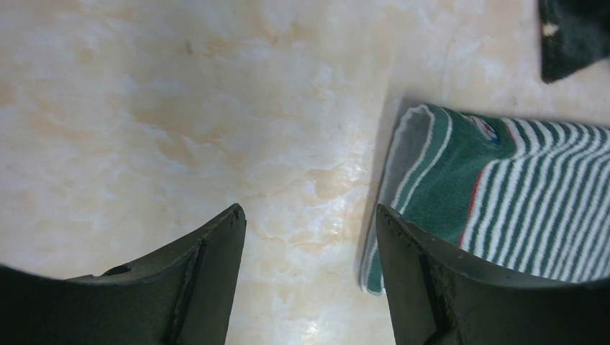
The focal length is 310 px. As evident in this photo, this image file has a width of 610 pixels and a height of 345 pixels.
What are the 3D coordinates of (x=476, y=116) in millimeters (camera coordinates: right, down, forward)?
(135, -45, 250)

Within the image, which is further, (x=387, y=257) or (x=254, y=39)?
(x=254, y=39)

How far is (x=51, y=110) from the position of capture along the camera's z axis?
184mm

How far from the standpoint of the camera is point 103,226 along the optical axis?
0.681ft

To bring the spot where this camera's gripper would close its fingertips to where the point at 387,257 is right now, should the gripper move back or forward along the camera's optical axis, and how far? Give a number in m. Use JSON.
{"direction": "back", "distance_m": 0.022}

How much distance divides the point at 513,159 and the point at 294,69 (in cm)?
20.8

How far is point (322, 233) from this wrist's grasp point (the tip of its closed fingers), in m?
0.106

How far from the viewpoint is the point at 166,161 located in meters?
0.207

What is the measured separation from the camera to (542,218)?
302 millimetres

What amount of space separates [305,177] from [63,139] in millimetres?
157

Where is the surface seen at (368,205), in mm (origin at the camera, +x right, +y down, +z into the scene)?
(48, 27, 254)

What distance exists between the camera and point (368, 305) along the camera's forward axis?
28.1 cm

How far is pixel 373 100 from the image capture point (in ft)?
0.764

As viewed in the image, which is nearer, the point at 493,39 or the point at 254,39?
the point at 254,39

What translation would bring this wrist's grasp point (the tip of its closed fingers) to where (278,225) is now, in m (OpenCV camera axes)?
(-0.025, 0.021, 0.090)

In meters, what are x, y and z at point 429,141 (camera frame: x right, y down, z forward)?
(0.081, -0.021, 0.209)

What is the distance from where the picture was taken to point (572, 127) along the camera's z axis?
26.5 centimetres

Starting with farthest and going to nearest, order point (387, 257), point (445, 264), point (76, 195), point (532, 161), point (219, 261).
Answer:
point (532, 161), point (76, 195), point (387, 257), point (219, 261), point (445, 264)

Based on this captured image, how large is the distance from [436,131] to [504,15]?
0.408 ft

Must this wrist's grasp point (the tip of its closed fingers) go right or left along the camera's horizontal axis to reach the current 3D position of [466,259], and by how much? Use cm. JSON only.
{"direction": "right", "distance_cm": 4.3}

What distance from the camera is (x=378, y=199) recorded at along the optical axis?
25.5cm

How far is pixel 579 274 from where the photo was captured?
0.340 meters

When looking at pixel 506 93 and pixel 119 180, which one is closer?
pixel 119 180

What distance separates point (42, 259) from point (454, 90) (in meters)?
0.322

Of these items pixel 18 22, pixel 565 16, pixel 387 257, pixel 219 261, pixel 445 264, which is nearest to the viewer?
pixel 445 264

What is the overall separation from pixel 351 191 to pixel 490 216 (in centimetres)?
13.8

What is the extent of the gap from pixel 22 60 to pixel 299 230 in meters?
0.202
